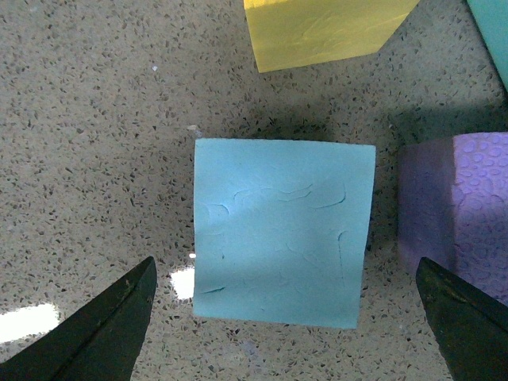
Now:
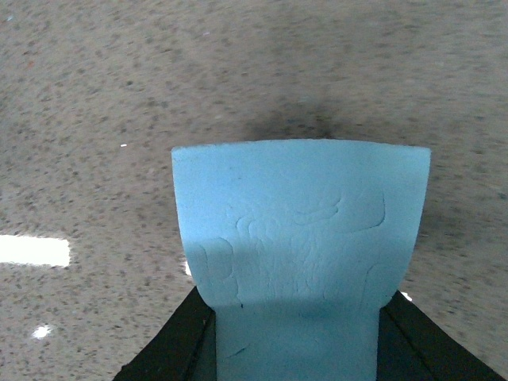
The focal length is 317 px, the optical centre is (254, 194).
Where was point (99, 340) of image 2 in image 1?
out of view
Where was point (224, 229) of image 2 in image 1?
moved
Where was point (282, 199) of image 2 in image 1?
moved
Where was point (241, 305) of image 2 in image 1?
moved
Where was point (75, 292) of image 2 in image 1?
out of view
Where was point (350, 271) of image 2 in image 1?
moved
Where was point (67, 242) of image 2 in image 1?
out of view
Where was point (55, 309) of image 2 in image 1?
out of view
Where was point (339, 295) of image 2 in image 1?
moved
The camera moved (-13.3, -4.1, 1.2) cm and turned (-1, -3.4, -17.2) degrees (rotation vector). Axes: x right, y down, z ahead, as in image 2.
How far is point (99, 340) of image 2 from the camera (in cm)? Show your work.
Match in image 1: out of view, so can't triangulate
Depth by eye: about 18.0 cm
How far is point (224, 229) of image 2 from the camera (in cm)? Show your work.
Match in image 1: it moved, so can't triangulate
Depth by eye: about 7.2 cm
